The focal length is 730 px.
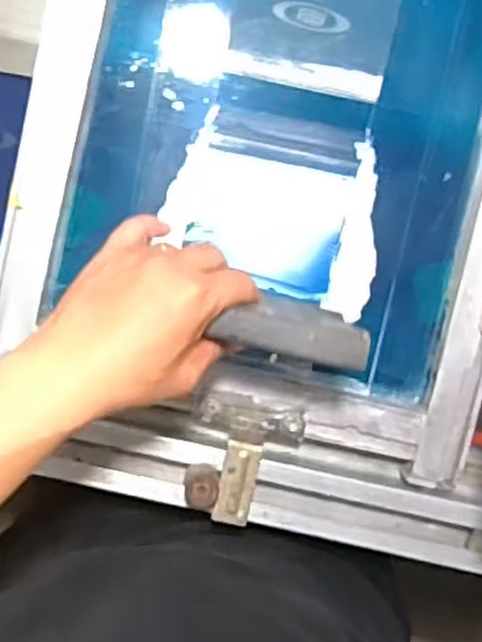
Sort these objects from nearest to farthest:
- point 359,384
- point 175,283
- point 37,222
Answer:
point 175,283, point 37,222, point 359,384

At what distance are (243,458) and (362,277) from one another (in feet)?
0.537

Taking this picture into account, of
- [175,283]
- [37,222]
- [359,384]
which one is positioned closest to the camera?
[175,283]

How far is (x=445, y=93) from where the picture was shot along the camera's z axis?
0.553 metres

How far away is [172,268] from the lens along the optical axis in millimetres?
395

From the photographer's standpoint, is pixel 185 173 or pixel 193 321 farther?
pixel 185 173

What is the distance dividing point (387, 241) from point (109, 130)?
229mm

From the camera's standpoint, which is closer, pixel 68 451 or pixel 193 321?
pixel 193 321

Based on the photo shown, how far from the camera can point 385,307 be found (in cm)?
57.4

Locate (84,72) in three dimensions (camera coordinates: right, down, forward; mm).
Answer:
(-114, -182, 509)

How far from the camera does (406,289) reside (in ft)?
1.883

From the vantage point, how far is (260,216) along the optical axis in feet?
1.826

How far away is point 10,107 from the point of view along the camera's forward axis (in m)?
0.535

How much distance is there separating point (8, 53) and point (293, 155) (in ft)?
0.763

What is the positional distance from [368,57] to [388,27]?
26 millimetres

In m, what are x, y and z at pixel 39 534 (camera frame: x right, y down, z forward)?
(-0.181, 0.189, 0.653)

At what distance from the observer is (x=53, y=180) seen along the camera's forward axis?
0.522m

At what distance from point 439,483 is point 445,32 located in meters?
0.342

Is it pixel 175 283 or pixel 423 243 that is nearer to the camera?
pixel 175 283

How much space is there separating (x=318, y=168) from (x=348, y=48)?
93mm

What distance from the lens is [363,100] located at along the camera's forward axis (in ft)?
1.790

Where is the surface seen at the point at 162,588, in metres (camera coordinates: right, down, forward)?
(-0.044, 0.146, 0.408)

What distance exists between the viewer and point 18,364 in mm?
368
